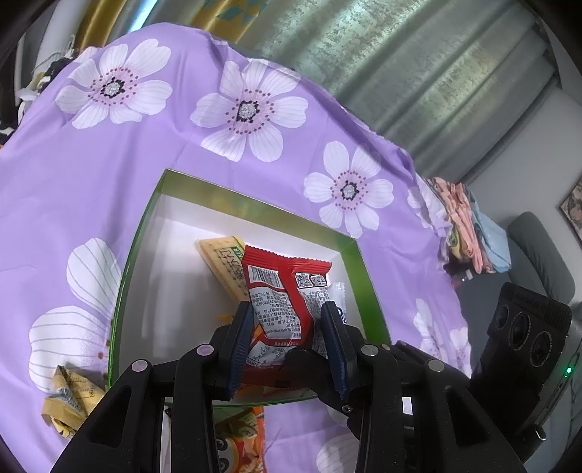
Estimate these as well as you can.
Find a red packet and give the pixel. Answer: (281, 291)
How much distance separates the camera from the spot at (198, 263)? Answer: Its depth is about 0.229 m.
Which one's further back, the spot at (398, 290) or the spot at (265, 434)? Answer: The spot at (398, 290) is more distant.
Where in the image can you see a green box? Answer: (359, 262)
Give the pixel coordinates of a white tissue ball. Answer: I'd need a view that shows the white tissue ball, and this one doesn't.
